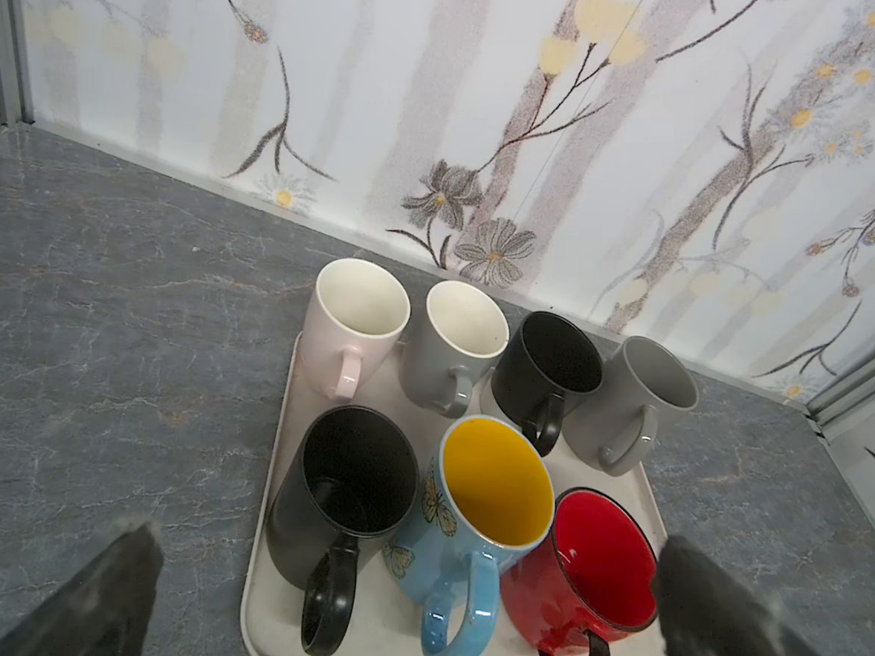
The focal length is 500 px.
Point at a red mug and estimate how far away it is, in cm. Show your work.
Position in the image: (578, 599)
Opposite edges: (538, 650), (634, 520)
Span in the image = √((634 - 538)² + (650 - 520)²) = 162 px
Physical span ≈ 11.0 cm
Depth = focal length · physical span / span in the image = 500 · 11.0 / 162 = 34.0 cm
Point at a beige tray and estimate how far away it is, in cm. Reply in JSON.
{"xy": [381, 654], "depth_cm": 32.7}
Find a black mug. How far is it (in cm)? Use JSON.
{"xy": [524, 400], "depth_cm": 44.3}
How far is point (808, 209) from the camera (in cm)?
60.4
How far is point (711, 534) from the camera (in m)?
0.502
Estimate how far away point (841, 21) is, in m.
0.488
